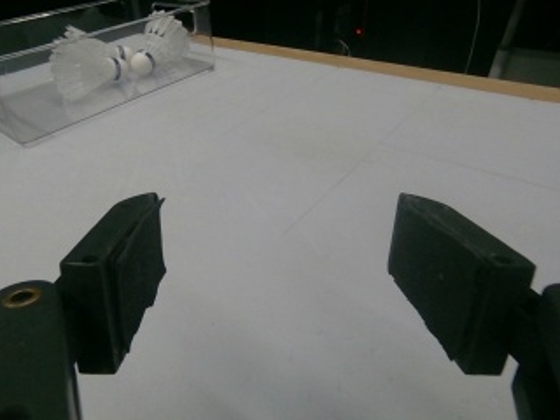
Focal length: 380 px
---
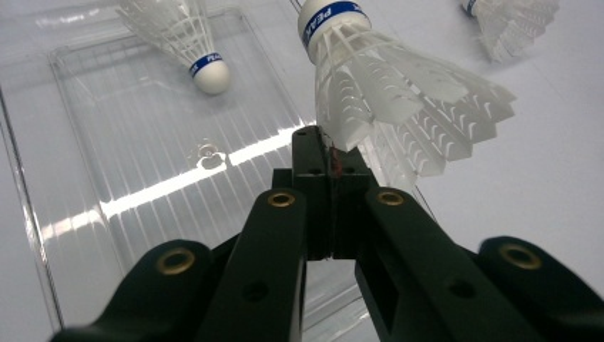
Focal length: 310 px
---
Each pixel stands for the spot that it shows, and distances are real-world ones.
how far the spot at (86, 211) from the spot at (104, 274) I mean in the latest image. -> 4.2 centimeters.
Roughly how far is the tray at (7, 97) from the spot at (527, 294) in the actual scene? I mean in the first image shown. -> 36.1 centimeters.
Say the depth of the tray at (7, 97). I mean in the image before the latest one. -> 29.0 centimeters.
